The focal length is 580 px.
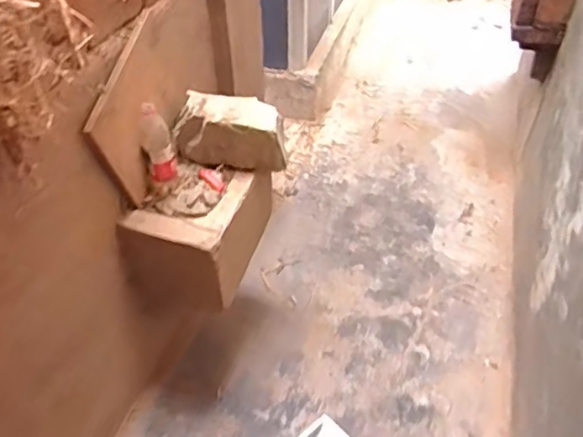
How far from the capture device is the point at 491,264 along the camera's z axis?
2118mm

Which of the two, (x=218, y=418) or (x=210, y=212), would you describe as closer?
(x=210, y=212)

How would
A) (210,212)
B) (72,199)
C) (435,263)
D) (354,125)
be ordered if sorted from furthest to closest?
1. (354,125)
2. (435,263)
3. (210,212)
4. (72,199)

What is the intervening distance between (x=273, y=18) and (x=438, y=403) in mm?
1825

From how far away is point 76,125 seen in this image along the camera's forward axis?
1125 millimetres

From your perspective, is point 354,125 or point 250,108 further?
point 354,125

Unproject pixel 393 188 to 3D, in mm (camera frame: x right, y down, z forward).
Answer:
(437, -128, 2482)

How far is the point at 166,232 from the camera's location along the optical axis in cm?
136.9

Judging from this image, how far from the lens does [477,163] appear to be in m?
2.576

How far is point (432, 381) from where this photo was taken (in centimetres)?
176.9

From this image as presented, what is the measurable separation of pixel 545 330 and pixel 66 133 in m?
1.211

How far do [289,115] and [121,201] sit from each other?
1.638 m

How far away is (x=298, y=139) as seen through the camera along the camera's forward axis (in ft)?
9.086

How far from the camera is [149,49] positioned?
131.4 centimetres

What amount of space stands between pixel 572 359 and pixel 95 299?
1.048m

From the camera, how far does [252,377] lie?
178.7 cm

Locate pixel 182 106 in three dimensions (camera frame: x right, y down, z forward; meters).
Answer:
(-0.283, -0.292, 1.508)

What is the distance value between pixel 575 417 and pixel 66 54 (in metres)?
1.152

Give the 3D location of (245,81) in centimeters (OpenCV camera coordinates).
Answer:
(-14.7, -44.2, 186.3)

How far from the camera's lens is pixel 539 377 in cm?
143.0

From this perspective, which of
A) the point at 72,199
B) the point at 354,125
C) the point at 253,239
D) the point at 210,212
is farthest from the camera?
the point at 354,125

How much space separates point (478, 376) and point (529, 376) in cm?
23.3
